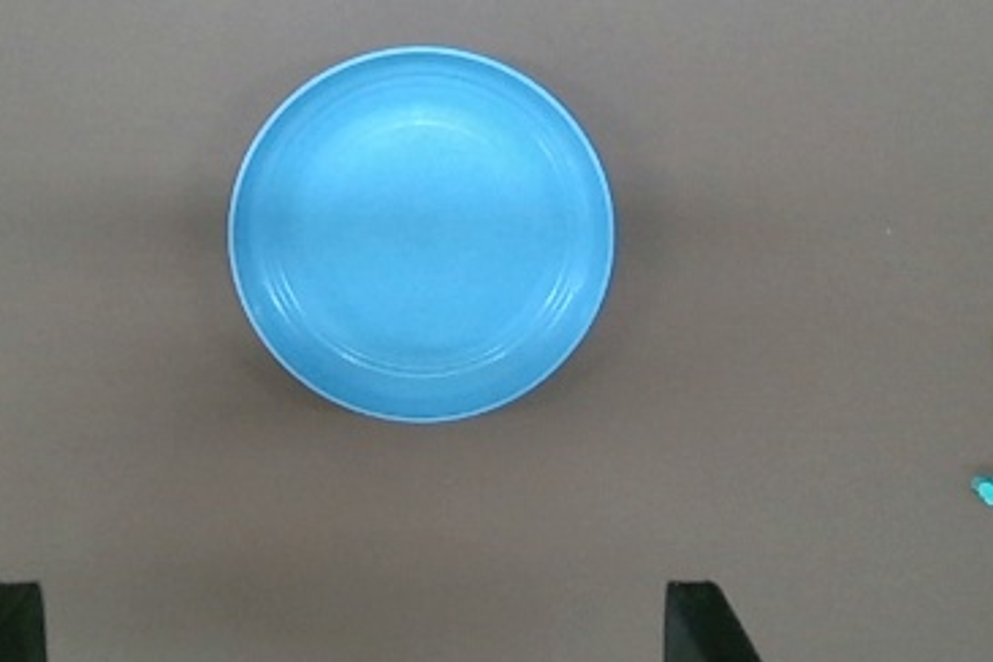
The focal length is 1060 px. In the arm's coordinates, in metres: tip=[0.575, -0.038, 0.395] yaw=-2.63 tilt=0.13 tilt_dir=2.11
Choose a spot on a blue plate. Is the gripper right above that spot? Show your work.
Blue plate: at (424, 210)
Spot straight below the gripper: (400, 161)
Error right in the picture ~ 0.012 m
Error up in the picture ~ -0.026 m
Picture right, in the arm's axes = (cos(yaw), sin(yaw)) = (cos(-2.63), sin(-2.63)) = (-0.872, -0.490)
Picture up, in the arm's axes = (-sin(yaw), cos(yaw)) = (0.490, -0.872)
Move = error right * picture right + error up * picture up = 0.012 * (-0.872, -0.490) + (-0.026) * (0.490, -0.872) = (-0.023, 0.017) m
Goal = tip + move = (0.575, -0.038) + (-0.023, 0.017) = (0.552, -0.021) m
Distance to move = sqrt((-0.023)**2 + 0.017**2) = 0.029 m
Lined up (within 0.02 m)? 0.029 >= 0.02, so no
